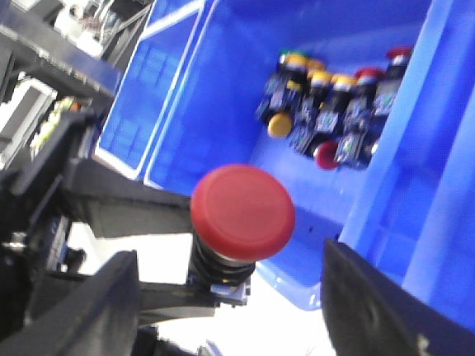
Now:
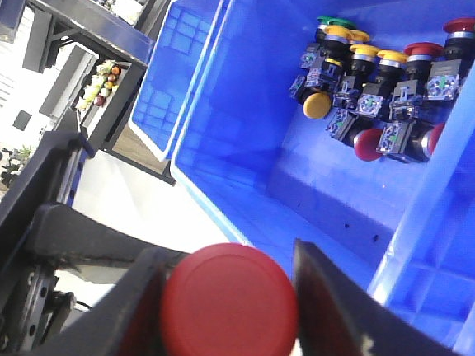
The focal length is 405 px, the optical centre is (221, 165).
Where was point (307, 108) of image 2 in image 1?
[271, 127]
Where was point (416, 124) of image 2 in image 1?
[366, 135]
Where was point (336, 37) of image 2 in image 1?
[296, 66]
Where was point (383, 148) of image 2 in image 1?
[339, 157]
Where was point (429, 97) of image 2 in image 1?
[376, 112]
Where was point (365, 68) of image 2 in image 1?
[321, 92]
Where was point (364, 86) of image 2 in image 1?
[321, 106]
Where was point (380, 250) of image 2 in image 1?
hidden
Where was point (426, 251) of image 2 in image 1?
[382, 215]
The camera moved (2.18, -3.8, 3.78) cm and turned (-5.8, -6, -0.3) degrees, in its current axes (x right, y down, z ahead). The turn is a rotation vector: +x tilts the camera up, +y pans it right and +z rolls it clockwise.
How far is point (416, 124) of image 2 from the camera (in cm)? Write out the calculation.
Same point in image 1: (366, 135)
Lens distortion: small
With the camera's turn undone = (366, 135) rotated by (5.8, 6, 0.3) degrees = (419, 92)
Shift in y = 92 - 124 = -32 px
Pixels from centre = 92 - 165 = -73 px
Depth = (focal length * move down - pixels from centre * move ahead) / shift = (405 * (-3.8) - (-73) * 3.78) / (-32) = (-1539 - (-275.94)) / (-32) = -1263.06 / (-32) = 39.5 cm
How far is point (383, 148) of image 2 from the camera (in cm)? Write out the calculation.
Same point in image 1: (339, 157)
Lens distortion: small
With the camera's turn undone = (339, 157) rotated by (5.8, 6, 0.3) degrees = (388, 115)
Shift in y = 115 - 148 = -33 px
Pixels from centre = 115 - 165 = -50 px
Depth = (focal length * move down - pixels from centre * move ahead) / shift = (405 * (-3.8) - (-50) * 3.78) / (-33) = (-1539 - (-189)) / (-33) = -1350 / (-33) = 40.9 cm
